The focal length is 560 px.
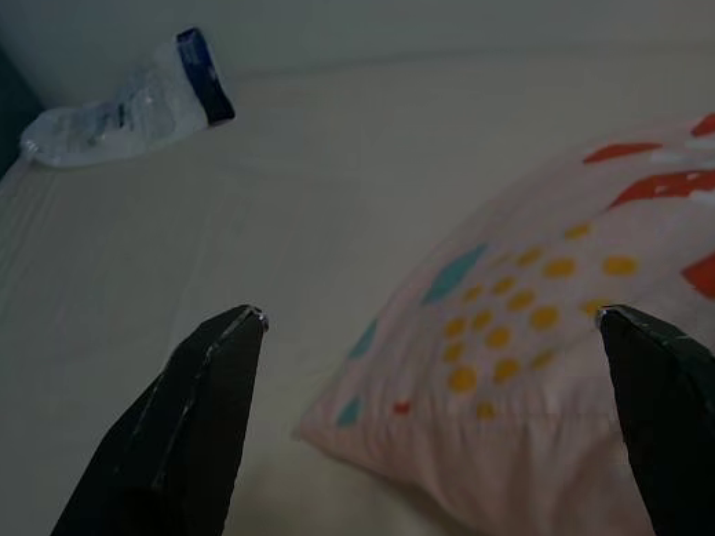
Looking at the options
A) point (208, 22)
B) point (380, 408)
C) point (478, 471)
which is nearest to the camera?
point (478, 471)

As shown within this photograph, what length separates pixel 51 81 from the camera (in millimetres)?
930

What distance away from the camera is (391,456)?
0.347 meters

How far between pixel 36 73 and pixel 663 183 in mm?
946

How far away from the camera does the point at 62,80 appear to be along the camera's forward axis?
92.7 cm

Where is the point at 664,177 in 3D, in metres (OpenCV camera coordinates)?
(0.175, -0.052, 0.309)

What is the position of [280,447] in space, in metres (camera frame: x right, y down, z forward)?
(-0.062, 0.145, 0.461)

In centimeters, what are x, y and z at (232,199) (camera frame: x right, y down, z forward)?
(-15.6, -8.7, 72.1)

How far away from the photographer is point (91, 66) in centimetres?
90.6

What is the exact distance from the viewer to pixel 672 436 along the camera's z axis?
8.2cm

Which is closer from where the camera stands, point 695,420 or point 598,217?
point 695,420

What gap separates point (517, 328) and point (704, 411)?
8.15 inches

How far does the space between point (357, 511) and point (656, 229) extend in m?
0.286

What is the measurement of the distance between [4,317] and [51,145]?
31.1cm

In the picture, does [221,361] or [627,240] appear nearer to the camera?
[221,361]

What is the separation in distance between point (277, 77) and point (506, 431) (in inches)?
29.48

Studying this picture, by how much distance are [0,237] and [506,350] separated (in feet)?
2.427

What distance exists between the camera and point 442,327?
1.112 feet

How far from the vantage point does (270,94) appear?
85.1 cm

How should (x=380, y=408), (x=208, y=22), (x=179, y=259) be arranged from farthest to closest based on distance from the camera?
(x=208, y=22) → (x=179, y=259) → (x=380, y=408)

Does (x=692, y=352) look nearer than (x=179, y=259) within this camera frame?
Yes

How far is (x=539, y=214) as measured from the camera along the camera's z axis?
362mm

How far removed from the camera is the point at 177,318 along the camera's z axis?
60.1 cm
